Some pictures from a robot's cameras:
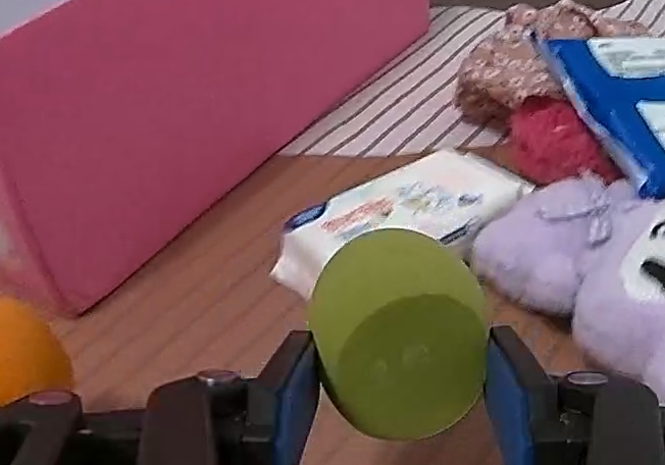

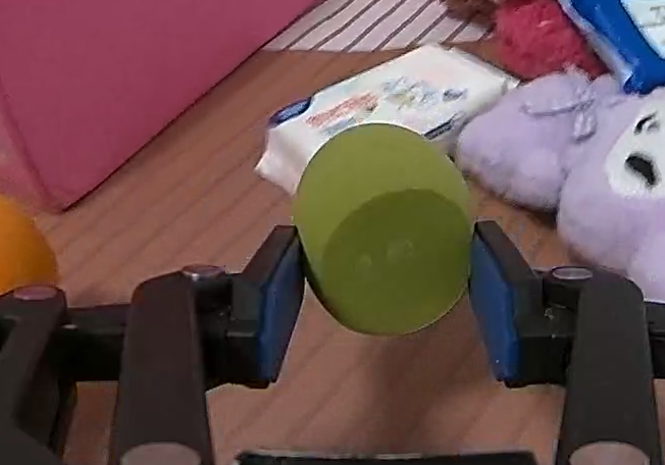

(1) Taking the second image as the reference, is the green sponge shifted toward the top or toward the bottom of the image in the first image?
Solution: toward the bottom
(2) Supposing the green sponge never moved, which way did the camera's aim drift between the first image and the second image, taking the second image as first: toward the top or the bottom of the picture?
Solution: the top
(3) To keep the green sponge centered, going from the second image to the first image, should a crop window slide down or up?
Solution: down
